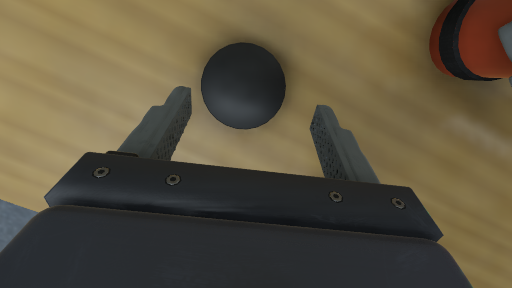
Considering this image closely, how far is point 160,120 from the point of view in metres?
0.12

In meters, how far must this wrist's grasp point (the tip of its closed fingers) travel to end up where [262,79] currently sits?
0.04

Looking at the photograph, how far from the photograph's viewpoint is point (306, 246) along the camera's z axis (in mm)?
58

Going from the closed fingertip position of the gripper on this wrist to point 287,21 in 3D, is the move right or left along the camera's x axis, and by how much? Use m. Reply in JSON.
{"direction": "right", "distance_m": 0.028}

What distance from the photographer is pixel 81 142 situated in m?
0.22

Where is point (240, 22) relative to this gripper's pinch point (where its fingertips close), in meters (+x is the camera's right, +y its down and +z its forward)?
(-0.011, -0.077, 0.035)

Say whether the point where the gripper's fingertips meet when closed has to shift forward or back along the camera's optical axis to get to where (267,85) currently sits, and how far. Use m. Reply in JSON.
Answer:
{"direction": "forward", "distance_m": 0.031}

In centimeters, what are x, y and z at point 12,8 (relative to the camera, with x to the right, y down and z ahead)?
(-19.5, -10.8, 18.9)

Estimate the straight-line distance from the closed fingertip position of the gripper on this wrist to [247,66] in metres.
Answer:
0.05

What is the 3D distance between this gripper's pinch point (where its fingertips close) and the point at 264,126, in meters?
0.06

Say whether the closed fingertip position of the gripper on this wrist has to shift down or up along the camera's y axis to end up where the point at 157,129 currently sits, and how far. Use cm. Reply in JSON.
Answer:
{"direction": "down", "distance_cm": 1.7}

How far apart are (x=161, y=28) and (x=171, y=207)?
7.22 inches

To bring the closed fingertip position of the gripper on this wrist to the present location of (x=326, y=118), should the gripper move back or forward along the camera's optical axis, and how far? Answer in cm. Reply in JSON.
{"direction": "back", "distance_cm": 1.8}

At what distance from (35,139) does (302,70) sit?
10.02 inches

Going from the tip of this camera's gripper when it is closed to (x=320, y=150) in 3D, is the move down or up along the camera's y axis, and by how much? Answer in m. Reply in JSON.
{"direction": "down", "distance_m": 0.028}

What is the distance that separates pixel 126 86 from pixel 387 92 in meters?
0.24

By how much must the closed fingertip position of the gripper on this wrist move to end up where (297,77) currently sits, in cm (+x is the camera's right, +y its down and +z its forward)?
(3.9, -3.5, 4.9)

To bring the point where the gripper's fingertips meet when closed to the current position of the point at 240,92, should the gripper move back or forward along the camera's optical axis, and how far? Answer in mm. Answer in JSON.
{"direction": "forward", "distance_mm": 31}

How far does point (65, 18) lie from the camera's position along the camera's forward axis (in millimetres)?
192

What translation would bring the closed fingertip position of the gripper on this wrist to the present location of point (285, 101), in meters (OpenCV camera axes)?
(0.029, -0.015, 0.055)
